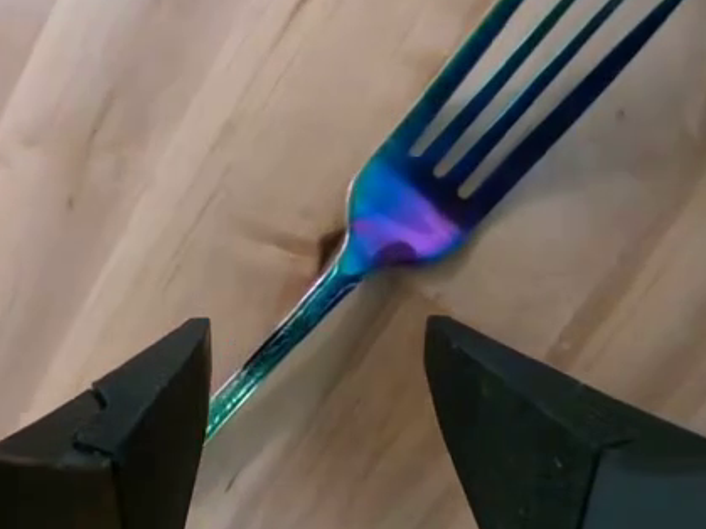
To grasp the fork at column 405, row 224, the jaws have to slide right.
